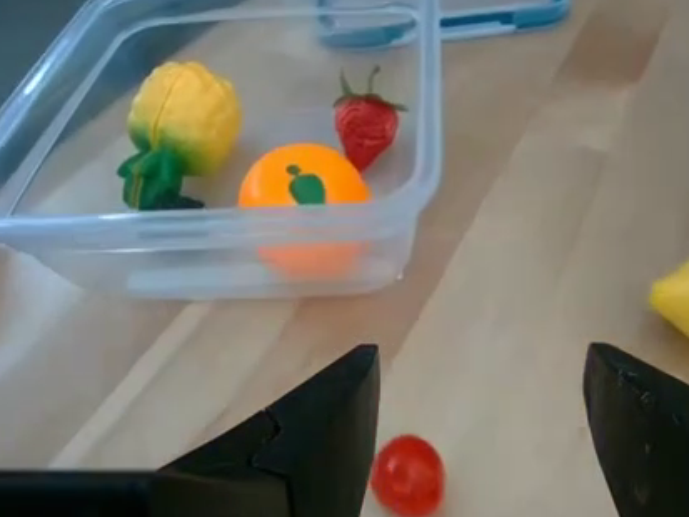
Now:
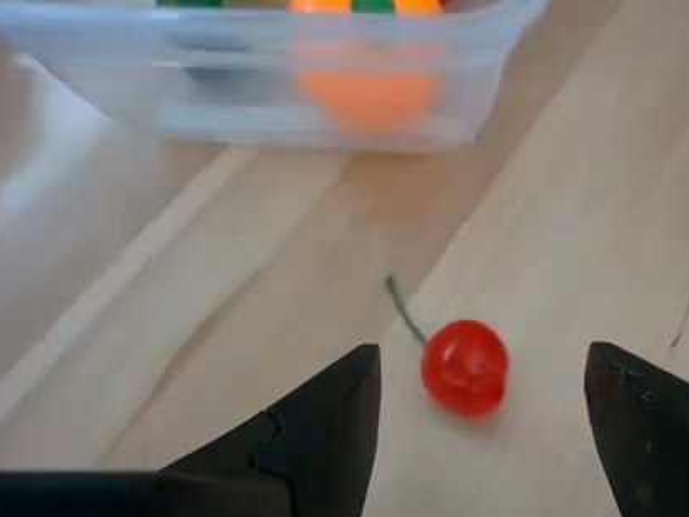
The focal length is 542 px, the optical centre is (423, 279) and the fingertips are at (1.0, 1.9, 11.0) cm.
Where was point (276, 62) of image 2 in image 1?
[229, 243]
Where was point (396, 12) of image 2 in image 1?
[326, 190]
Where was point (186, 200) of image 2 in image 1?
[159, 349]
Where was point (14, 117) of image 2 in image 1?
out of view
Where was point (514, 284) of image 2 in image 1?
[445, 396]
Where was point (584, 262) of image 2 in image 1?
[500, 368]
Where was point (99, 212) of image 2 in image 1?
[77, 370]
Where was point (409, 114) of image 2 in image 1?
[345, 264]
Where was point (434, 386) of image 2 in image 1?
[383, 495]
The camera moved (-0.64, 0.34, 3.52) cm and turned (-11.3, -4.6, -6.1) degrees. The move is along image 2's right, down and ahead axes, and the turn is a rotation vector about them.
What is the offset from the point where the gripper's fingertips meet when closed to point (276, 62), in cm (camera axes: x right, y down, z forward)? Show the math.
Match in image 1: (229, 243)
Lens distortion: small
Without the rotation = (229, 243) rotated by (11.3, 4.6, 6.1) degrees = (281, 117)
Shift in y = 117 - 62 = 55 px
Pixels from centre = 117 - 279 = -162 px
Depth = (focal length · move down - pixels from centre · move ahead) / shift = (542 · 0.34 - (-162) · 3.52) / 55 = (184.28 - (-570.24)) / 55 = 754.52 / 55 = 13.7 cm
Right of the camera = (x - centre x) · depth / focal length = (276 - 423) · 13.7 / 542 = -3.7 cm
Down from the camera = (y - centre y) · depth / focal length = (62 - 279) · 13.7 / 542 = -5.5 cm
Offset = (right, down, depth) - fingertips = (-3.7, -5.5, 13.7) - (1.0, 1.9, 11.0) = (-4.7, -7.4, 2.7) cm
Is that point where the fingertips would close? no
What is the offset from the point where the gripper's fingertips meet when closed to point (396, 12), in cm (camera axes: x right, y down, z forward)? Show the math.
Match in image 1: (326, 190)
Lens distortion: small
Without the rotation = (326, 190) rotated by (11.3, 4.6, 6.1) degrees = (383, 69)
Shift in y = 69 - 12 = 57 px
Pixels from centre = 69 - 279 = -210 px
Depth = (focal length · move down - pixels from centre · move ahead) / shift = (542 · 0.34 - (-210) · 3.52) / 57 = (184.28 - (-739.2)) / 57 = 923.48 / 57 = 16.2 cm
Right of the camera = (x - centre x) · depth / focal length = (396 - 423) · 16.2 / 542 = -0.8 cm
Down from the camera = (y - centre y) · depth / focal length = (12 - 279) · 16.2 / 542 = -8.0 cm
Offset = (right, down, depth) - fingertips = (-0.8, -8.0, 16.2) - (1.0, 1.9, 11.0) = (-1.8, -9.9, 5.2) cm
Is that point where the fingertips would close? no
